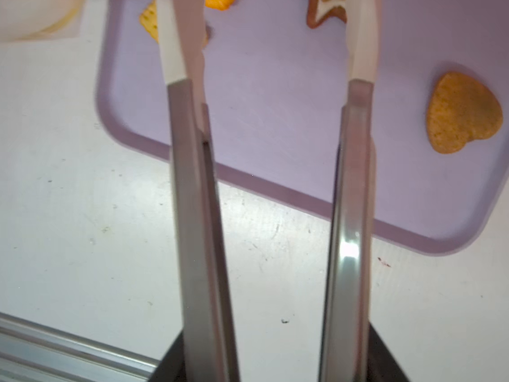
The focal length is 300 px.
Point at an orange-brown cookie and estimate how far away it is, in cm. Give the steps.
Location: (463, 115)
Edges: (444, 74), (472, 140)
Size in the image = sqrt((472 - 444)**2 + (140 - 74)**2) = 72 px
Actual size ~ 4.8 cm
Distance = focal length * actual size / size in the image = 300 * 4.8 / 72 = 20.0 cm
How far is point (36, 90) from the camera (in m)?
0.260
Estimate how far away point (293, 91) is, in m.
0.235
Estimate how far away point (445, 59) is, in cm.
21.9
